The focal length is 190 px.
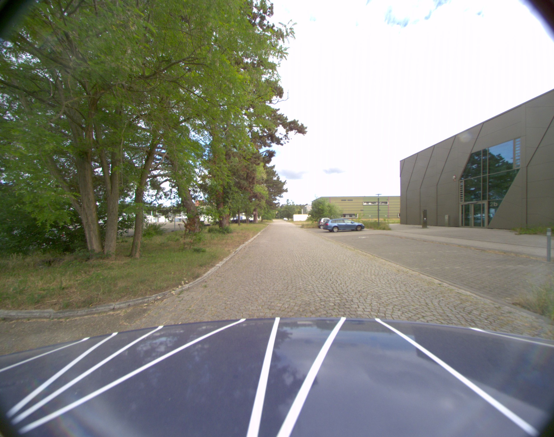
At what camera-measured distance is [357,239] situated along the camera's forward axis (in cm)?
1508

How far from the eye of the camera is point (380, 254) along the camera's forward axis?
30.2 ft

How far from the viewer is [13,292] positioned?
3.96 metres

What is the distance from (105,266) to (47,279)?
4.00ft

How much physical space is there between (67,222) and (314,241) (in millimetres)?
12208

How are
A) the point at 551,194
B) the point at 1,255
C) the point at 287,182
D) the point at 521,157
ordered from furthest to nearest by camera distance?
the point at 287,182 > the point at 521,157 > the point at 551,194 > the point at 1,255

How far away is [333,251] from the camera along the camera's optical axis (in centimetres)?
981

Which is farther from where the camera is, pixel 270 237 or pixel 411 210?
pixel 411 210

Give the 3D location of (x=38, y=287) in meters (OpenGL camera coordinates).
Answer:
(-5.04, -1.41, -4.08)

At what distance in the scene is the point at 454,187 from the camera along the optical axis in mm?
21054

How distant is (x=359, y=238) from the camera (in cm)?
1595

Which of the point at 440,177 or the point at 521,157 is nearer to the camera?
the point at 521,157

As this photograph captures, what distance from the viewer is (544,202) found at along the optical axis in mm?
13915

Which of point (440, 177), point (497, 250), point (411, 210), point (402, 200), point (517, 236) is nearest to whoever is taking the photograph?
point (497, 250)

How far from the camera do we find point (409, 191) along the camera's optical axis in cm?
2822

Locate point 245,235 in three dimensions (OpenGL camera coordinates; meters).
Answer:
(-2.75, -1.24, -16.64)

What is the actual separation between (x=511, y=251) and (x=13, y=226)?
18431mm

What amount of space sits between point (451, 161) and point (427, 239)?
14.1m

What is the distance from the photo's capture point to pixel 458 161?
806 inches

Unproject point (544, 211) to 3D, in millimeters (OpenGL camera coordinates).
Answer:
(18990, 631, -13863)

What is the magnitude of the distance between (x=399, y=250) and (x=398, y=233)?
868 cm

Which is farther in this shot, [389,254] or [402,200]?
[402,200]

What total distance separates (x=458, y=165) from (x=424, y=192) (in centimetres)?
525
